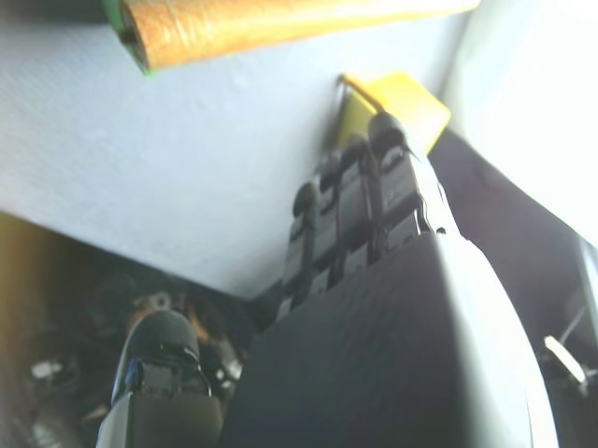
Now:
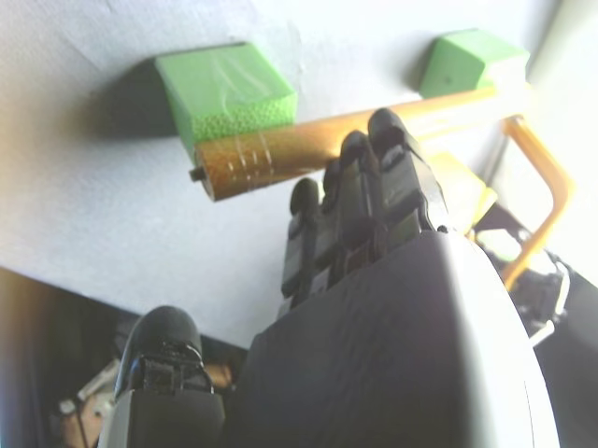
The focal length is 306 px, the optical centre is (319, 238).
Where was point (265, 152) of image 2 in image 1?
[200, 1]
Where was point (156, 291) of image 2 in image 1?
[112, 220]
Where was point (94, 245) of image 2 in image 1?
[34, 161]
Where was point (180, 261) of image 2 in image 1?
[134, 185]
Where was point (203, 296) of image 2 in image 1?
[165, 228]
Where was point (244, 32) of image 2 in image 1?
out of view
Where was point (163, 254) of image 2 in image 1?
[113, 175]
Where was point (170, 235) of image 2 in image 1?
[118, 152]
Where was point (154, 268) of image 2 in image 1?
[106, 192]
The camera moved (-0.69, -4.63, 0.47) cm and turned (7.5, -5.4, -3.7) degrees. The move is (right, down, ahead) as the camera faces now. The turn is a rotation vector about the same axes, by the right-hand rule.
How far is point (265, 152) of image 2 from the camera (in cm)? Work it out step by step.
Same point in image 1: (200, 1)
Lens distortion: small
Without the rotation = (200, 1) rotated by (-7.5, 5.4, 3.7) degrees = (253, 59)
Parallax in y = 59 - 152 = -93 px
Pixels from centre = 59 - 238 = -179 px
Depth = (focal length · move down - pixels from centre · move ahead) / parallax = (306 · (-4.63) - (-179) · 0.47) / (-93) = (-1416.78 - (-84.13)) / (-93) = -1332.65 / (-93) = 14.3 cm
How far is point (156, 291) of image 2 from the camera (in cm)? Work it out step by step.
Same point in image 1: (112, 220)
Lens distortion: small
Without the rotation = (112, 220) rotated by (-7.5, 5.4, 3.7) degrees = (152, 248)
Parallax in y = 248 - 291 = -43 px
Pixels from centre = 248 - 238 = 10 px
Depth = (focal length · move down - pixels from centre · move ahead) / parallax = (306 · (-4.63) - 10 · 0.47) / (-43) = (-1416.78 - 4.7) / (-43) = -1421.48 / (-43) = 33.1 cm
